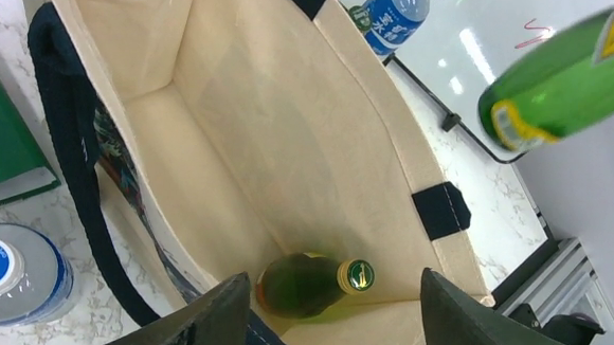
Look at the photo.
From the camera's view, to sweep the green book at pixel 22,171 away from the gripper, do you sweep to the right?
=> No
Does the green book fail to be farther from the lens than the bottle cap at pixel 8,261?
=> No
From the camera's point of view, which way should the gripper move to reach the bottle cap at pixel 8,261, left or right?
=> Left
To drag a selection box from the center of the bottle cap at pixel 8,261 to the center of the green book in top-origin pixel coordinates, would the y displacement be positive or negative?
=> Negative
If this photo were flipped left-to-right, on which side would the green book appear, left or right?
=> Right
A robot must reject the incorrect claim about distance to the camera. Which does it reject: the bottle cap at pixel 8,261 is nearer or the green book is nearer?
=> The green book is nearer
